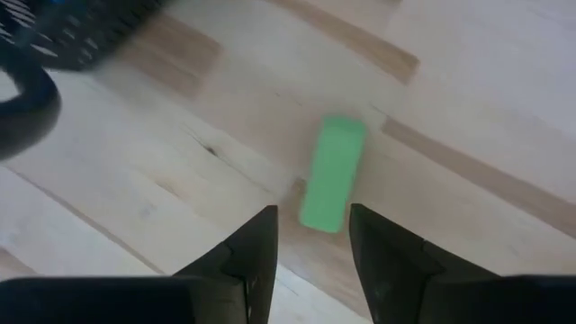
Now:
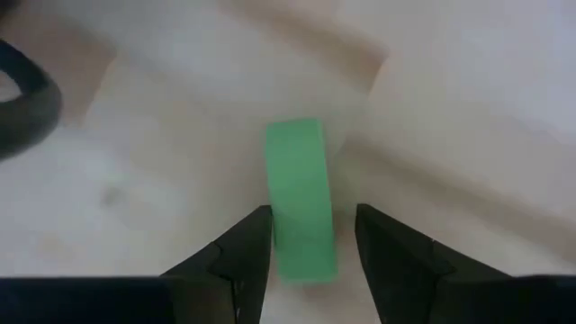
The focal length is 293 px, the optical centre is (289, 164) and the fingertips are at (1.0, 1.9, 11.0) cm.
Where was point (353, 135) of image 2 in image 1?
[391, 118]
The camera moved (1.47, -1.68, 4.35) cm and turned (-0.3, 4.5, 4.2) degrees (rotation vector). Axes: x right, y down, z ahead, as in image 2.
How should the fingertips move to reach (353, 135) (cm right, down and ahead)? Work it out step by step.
In image 1: (391, 118)
Lens distortion: small
Corrected for the turn = (391, 118) rotated by (0.3, -4.5, -4.2) degrees = (362, 111)
Disparity in y = 111 − 135 = -24 px
Pixels from centre = 111 − 164 = -53 px
Depth = (focal length × move down − pixels from centre × move ahead) / disparity = (293 × (-1.68) − (-53) × 4.35) / (-24) = (-492.24 − (-230.55)) / (-24) = -261.69 / (-24) = 10.9 cm
Right of the camera = (x − centre x) × depth / focal length = (353 − 289) × 10.9 / 293 = 2.4 cm
Down from the camera = (y − centre y) × depth / focal length = (135 − 164) × 10.9 / 293 = -1.1 cm
Offset = (right, down, depth) − fingertips = (2.4, -1.1, 10.9) − (1.0, 1.9, 11.0) = (1.4, -3.0, -0.1) cm
Between the fingers? no
